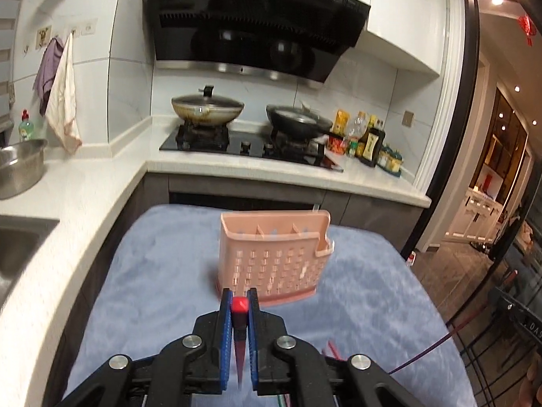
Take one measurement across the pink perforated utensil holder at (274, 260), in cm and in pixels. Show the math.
Physical size ≈ 16.1 cm
Opposite edges: (275, 210), (277, 303)
Apparent size = sqrt((277 - 275)^2 + (303 - 210)^2) = 93 px
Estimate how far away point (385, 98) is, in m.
1.178
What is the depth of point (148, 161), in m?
0.756
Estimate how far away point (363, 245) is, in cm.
59.5
